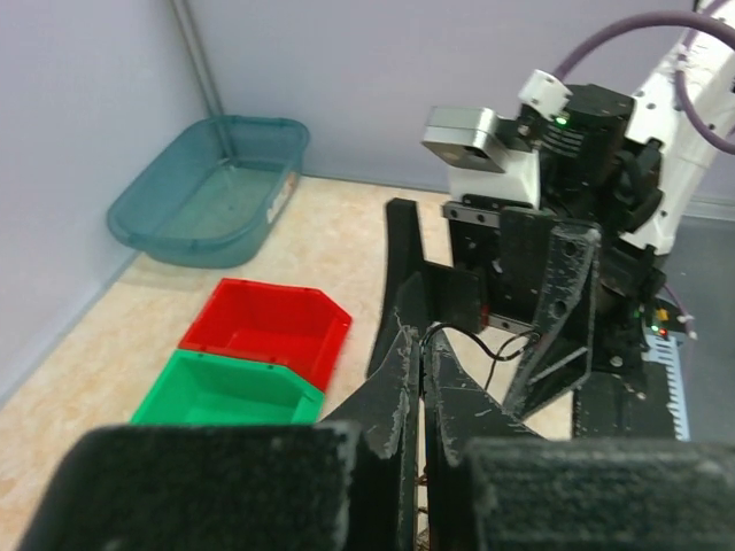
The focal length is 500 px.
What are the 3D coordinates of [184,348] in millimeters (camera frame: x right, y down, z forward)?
(-215, 87, 615)

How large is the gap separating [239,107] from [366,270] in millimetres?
457

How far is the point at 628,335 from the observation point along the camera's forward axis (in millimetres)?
620

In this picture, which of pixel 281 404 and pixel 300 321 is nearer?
pixel 281 404

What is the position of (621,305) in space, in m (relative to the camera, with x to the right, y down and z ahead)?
(0.331, 0.040, 0.612)

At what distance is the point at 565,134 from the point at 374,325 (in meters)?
0.452

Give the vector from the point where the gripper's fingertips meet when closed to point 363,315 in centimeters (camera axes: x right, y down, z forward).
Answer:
(-2.1, 3.8, 57.7)

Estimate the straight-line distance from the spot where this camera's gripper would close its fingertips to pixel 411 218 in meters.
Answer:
0.179

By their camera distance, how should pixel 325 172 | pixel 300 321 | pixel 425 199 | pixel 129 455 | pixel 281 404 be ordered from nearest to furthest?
1. pixel 129 455
2. pixel 281 404
3. pixel 300 321
4. pixel 425 199
5. pixel 325 172

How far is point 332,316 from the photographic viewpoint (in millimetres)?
673

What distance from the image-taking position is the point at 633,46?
69.2 cm

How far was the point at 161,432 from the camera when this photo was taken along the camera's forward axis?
37 millimetres

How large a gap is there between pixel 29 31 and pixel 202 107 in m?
0.355

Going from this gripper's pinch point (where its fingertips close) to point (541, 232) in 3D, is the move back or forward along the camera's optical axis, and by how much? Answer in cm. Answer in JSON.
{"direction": "forward", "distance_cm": 12.3}

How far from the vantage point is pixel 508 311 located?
0.331 metres

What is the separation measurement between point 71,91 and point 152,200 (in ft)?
0.667

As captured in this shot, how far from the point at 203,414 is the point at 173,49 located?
2.113 ft

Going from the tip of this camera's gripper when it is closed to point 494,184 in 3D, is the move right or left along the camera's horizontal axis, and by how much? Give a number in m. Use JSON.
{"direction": "right", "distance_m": 0.058}

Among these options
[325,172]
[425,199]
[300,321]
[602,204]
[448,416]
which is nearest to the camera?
[448,416]

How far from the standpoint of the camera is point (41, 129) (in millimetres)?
704

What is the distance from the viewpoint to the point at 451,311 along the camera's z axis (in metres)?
0.346

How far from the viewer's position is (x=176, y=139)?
95.1 centimetres

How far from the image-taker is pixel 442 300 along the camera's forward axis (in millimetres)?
346

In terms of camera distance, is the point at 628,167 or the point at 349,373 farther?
the point at 349,373

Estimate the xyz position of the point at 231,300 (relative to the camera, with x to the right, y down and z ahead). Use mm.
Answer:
(-181, 33, 692)

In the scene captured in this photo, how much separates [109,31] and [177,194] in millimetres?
273

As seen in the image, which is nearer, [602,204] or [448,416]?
[448,416]
